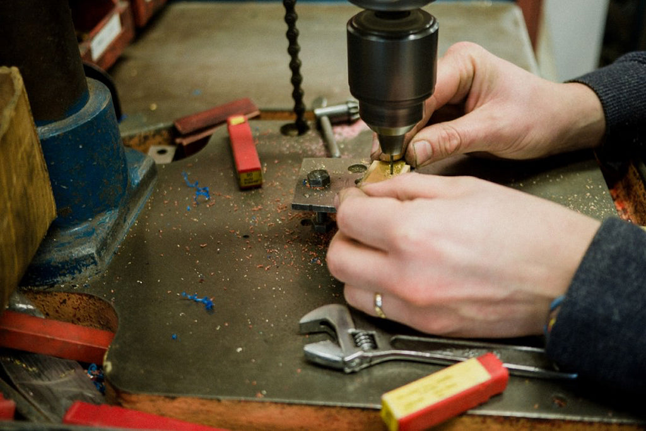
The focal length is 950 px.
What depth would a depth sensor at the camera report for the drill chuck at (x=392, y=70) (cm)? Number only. 49.9
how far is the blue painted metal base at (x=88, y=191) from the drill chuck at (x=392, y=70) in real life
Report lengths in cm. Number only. 20.5
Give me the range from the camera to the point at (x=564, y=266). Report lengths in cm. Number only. 48.6
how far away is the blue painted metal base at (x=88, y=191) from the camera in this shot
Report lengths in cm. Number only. 57.7
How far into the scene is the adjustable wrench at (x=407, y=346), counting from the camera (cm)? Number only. 51.2
